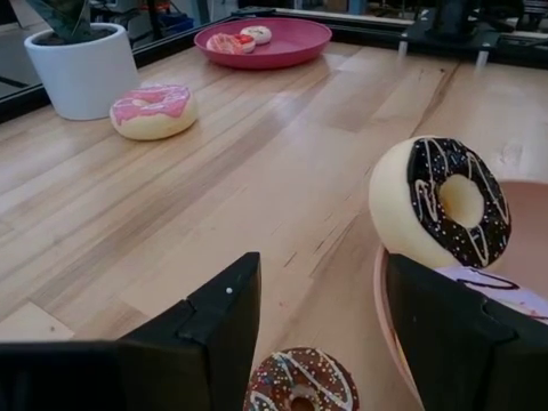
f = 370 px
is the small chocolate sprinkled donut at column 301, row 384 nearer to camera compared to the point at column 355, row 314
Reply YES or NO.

YES

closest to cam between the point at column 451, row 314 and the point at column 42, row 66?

the point at column 451, row 314

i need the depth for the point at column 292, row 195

27.9cm

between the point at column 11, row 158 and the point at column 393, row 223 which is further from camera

the point at column 11, row 158

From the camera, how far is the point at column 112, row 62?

38.6cm

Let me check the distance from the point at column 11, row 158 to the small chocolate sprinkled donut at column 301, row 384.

34.0cm

